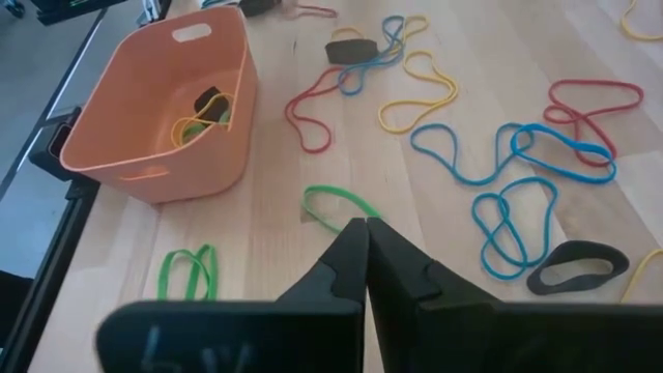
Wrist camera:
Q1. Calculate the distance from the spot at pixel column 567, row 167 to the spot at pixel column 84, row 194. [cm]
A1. 46.0 cm

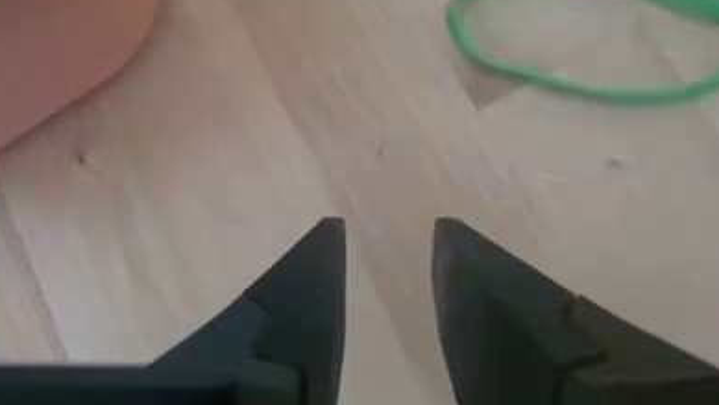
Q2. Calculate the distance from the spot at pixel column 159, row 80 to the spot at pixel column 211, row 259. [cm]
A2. 5.6 cm

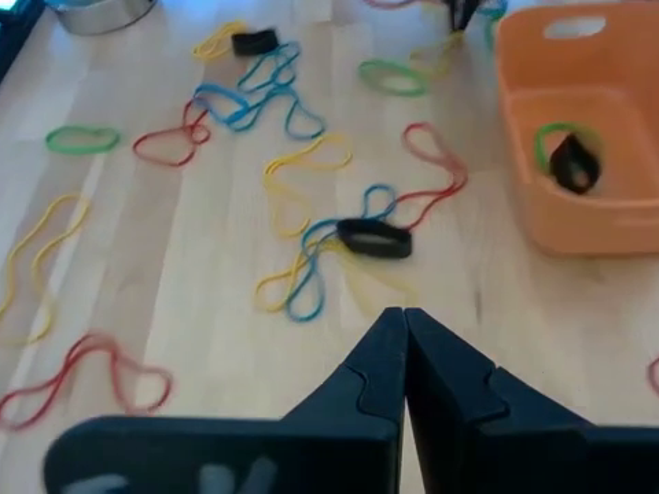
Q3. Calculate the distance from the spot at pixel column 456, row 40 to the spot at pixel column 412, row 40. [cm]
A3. 4.7 cm

